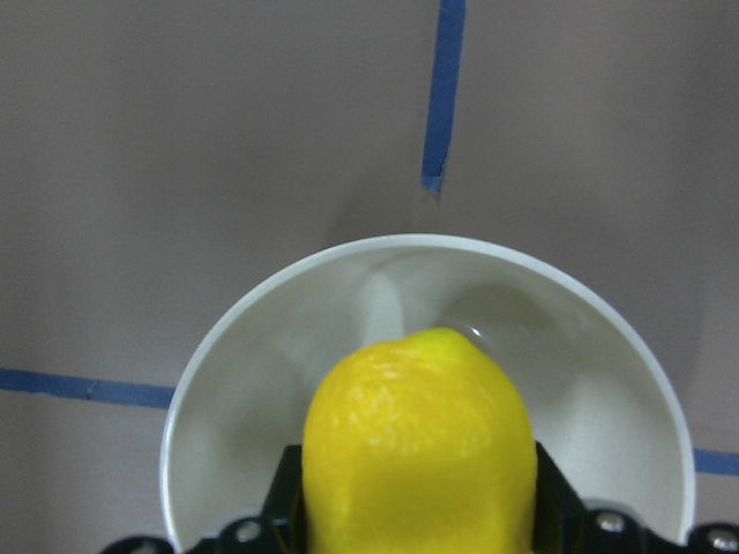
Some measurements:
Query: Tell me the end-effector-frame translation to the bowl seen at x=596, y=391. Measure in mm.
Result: 68 millimeters right, 13 millimeters up and 33 millimeters forward
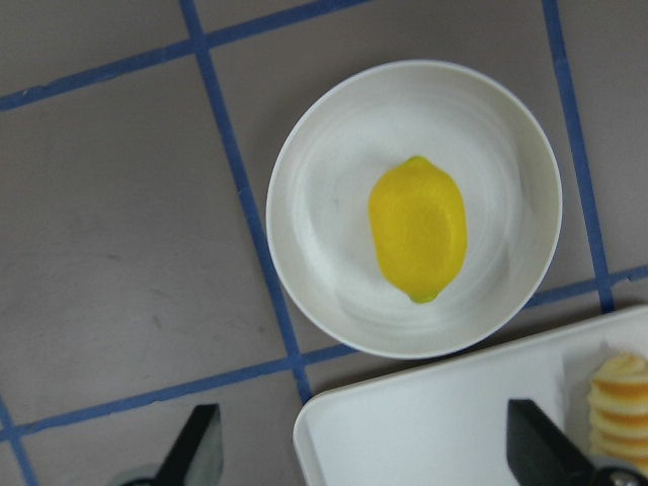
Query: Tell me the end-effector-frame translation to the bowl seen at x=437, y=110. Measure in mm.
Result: 64 millimeters right, 129 millimeters up and 177 millimeters forward
